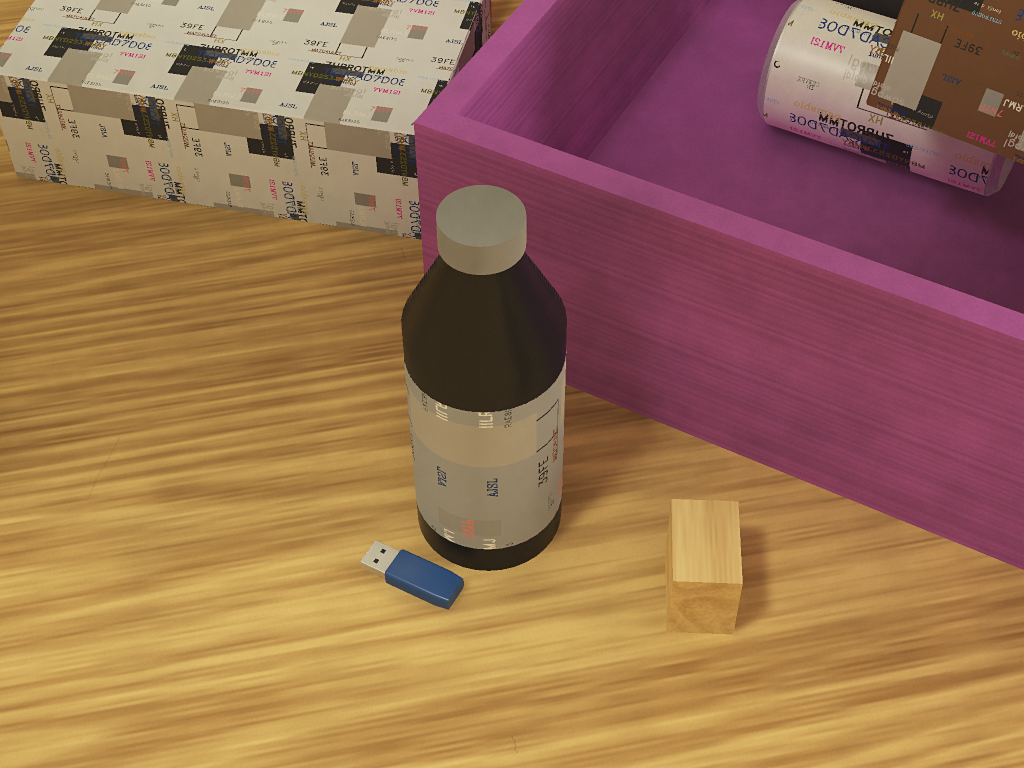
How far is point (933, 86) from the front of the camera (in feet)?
2.017

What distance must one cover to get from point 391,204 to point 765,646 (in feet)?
0.904

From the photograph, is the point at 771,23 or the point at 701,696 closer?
the point at 701,696

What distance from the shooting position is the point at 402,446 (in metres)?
0.669

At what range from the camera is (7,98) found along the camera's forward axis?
743mm

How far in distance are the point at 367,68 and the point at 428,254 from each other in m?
0.111

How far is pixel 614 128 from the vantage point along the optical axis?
0.800 meters

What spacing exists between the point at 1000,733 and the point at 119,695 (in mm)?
328

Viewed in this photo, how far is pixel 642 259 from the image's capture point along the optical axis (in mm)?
612

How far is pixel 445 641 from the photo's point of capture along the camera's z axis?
606 mm

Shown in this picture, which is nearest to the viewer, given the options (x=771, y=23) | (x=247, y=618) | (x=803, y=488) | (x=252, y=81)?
(x=247, y=618)

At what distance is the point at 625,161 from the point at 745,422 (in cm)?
18.9

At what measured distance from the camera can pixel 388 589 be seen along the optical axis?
0.622m

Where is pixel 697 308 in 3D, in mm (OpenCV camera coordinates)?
(73, -30, 616)

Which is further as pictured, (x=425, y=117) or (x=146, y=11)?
(x=146, y=11)

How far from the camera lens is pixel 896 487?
0.630 m

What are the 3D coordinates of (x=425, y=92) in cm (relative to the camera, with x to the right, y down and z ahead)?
(-4.0, -13.4, 72.1)

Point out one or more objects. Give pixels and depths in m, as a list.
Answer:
- bottle (485, 387): 0.543 m
